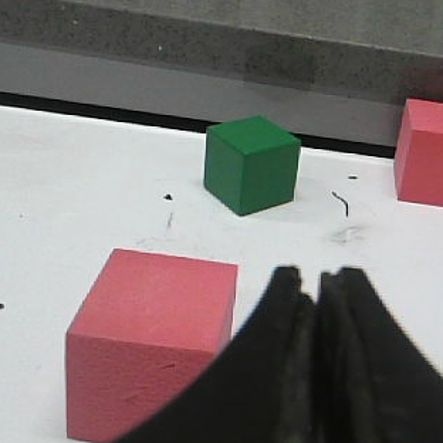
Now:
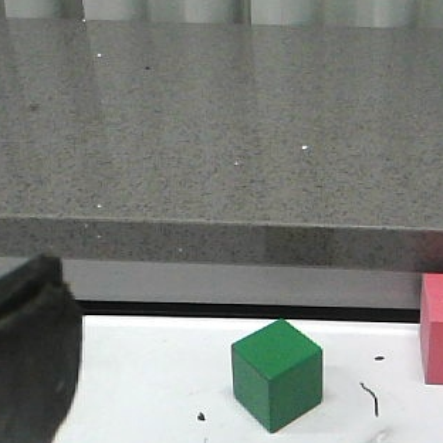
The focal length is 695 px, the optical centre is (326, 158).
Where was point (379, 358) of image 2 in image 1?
[353, 177]
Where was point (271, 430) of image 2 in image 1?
[240, 214]
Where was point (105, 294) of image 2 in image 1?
[78, 95]
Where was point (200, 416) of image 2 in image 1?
[167, 197]
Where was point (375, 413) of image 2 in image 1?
[345, 215]
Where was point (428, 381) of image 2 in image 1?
[400, 197]
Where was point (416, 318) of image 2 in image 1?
[393, 153]
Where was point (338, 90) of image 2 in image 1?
out of view
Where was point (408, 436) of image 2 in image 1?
[377, 234]
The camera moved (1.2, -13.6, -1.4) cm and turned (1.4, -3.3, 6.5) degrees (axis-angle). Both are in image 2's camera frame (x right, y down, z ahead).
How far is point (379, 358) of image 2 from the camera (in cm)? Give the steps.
Match in image 1: (353, 177)
Lens distortion: small
With the camera's turn undone = (353, 177) rotated by (-1.4, 3.3, -6.5) degrees = (396, 189)
Shift in y = 189 − 358 = -169 px
Pixels from centre = 189 − 158 = 31 px
Depth = (focal length × move down − pixels from centre × move ahead) / shift = (695 × (-13.6) − 31 × (-1.4)) / (-169) = (-9452 − (-43.4)) / (-169) = -9408.6 / (-169) = 55.7 cm
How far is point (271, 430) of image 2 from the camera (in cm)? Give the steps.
Match in image 1: (240, 214)
Lens distortion: small
With the camera's turn undone = (240, 214) rotated by (-1.4, 3.3, -6.5) degrees = (288, 238)
Shift in y = 238 − 430 = -192 px
Pixels from centre = 238 − 158 = 80 px
Depth = (focal length × move down − pixels from centre × move ahead) / shift = (695 × (-13.6) − 80 × (-1.4)) / (-192) = (-9452 − (-112)) / (-192) = -9340 / (-192) = 48.6 cm
